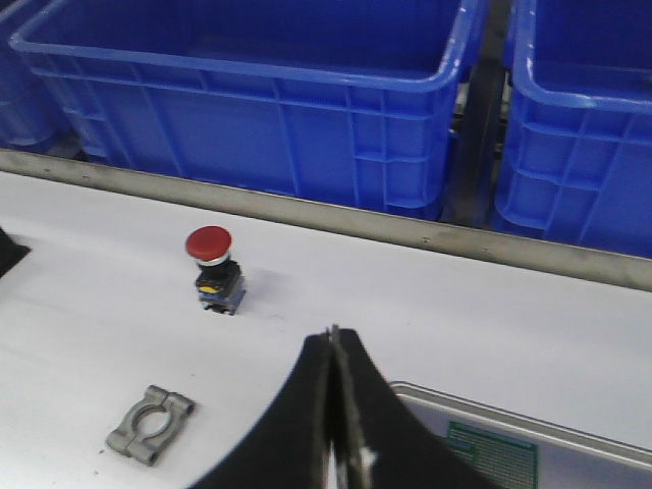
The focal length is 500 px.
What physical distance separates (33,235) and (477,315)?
1.541 ft

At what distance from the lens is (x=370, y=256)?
0.501 metres

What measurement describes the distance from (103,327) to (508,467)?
0.346 meters

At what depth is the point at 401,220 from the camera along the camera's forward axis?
0.491m

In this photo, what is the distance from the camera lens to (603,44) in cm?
61.3

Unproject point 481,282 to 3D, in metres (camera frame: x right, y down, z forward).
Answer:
(0.147, 0.046, 0.468)

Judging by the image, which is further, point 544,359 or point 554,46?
point 554,46

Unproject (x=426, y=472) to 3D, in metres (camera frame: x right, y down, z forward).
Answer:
(0.013, 0.030, 0.064)

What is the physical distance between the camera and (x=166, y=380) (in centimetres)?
40.5

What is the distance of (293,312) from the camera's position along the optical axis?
452 millimetres

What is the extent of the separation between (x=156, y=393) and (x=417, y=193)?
0.284 meters

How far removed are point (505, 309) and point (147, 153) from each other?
40.3cm

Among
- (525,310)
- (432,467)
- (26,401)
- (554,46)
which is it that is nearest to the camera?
(432,467)

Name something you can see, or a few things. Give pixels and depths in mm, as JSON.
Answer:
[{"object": "tray", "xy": [458, 411], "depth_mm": 369}]

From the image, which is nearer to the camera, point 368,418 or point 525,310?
point 368,418

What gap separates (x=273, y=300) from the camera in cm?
46.4

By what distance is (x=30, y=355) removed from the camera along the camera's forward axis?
43.2 centimetres

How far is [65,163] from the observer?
0.601 metres
